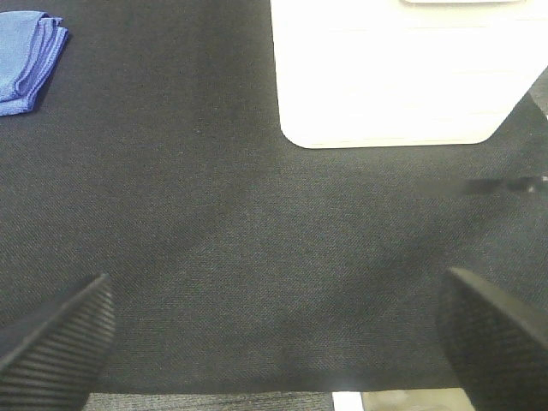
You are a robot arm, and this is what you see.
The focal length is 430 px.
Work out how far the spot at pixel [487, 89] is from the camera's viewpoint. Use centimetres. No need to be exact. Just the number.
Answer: 35
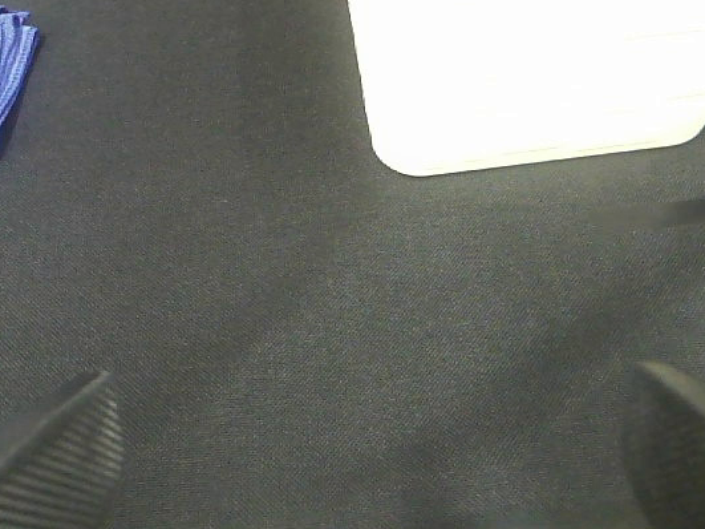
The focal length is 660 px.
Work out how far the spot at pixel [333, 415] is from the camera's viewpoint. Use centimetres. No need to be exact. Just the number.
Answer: 34
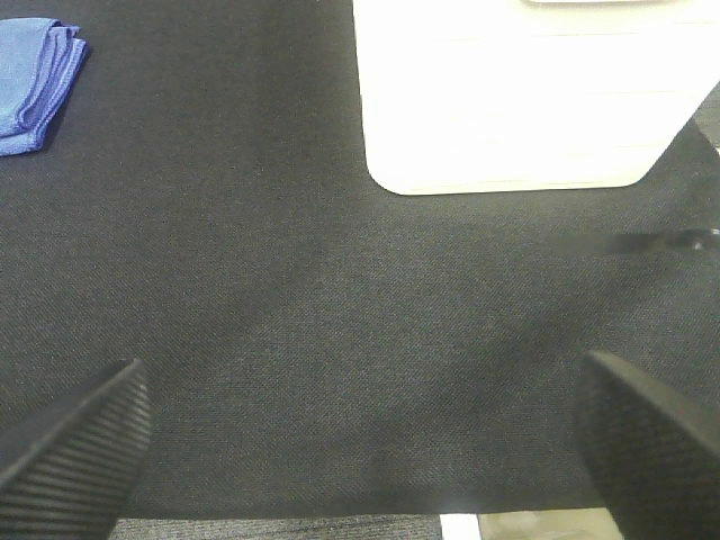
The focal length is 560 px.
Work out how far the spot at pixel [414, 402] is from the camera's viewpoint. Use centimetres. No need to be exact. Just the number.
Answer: 33
